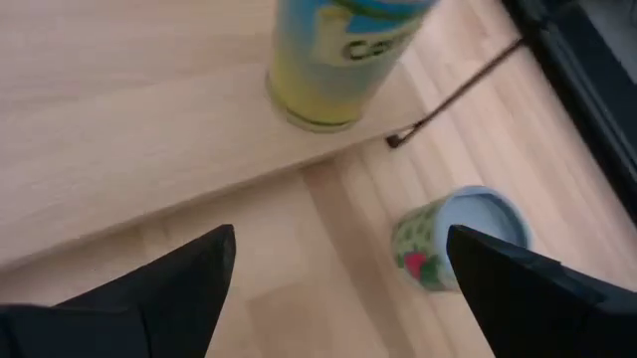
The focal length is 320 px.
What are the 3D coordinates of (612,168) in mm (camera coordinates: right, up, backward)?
(276, 11, -298)

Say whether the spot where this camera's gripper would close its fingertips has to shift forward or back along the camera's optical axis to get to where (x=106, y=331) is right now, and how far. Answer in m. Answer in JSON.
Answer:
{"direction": "back", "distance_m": 0.059}

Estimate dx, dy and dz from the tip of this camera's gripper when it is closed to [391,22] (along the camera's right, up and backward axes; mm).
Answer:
(20, 82, -19)

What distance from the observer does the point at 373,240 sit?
0.752 ft

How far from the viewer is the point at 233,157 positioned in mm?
183

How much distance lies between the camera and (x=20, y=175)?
15.5cm

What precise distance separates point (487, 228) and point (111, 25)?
25.9 centimetres

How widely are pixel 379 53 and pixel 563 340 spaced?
0.400ft

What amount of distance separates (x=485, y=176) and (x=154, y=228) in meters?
0.254

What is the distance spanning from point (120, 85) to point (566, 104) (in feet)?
1.259

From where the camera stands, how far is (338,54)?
5.67 inches

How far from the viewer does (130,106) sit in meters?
0.180

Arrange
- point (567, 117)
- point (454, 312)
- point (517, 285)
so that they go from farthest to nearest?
point (567, 117)
point (454, 312)
point (517, 285)

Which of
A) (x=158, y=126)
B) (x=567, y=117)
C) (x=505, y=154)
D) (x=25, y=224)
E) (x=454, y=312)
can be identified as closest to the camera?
(x=25, y=224)

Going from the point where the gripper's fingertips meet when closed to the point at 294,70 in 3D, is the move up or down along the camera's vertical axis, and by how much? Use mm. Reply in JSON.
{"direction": "up", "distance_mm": 76}

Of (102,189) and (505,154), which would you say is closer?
(102,189)

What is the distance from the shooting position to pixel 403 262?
8.53 inches

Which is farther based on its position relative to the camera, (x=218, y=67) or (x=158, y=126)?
(x=218, y=67)

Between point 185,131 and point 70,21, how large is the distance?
0.321ft

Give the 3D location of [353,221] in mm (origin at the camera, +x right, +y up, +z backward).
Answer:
(27, -29, -230)

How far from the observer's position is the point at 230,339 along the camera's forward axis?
188mm

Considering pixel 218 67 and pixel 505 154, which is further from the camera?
pixel 505 154

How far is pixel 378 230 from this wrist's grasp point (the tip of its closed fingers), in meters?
0.129

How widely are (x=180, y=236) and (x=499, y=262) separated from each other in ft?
0.582

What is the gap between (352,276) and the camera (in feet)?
0.712

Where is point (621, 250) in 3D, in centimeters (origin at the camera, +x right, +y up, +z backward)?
(26.6, -6.0, -27.8)

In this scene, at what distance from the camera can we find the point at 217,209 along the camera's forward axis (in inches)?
8.31
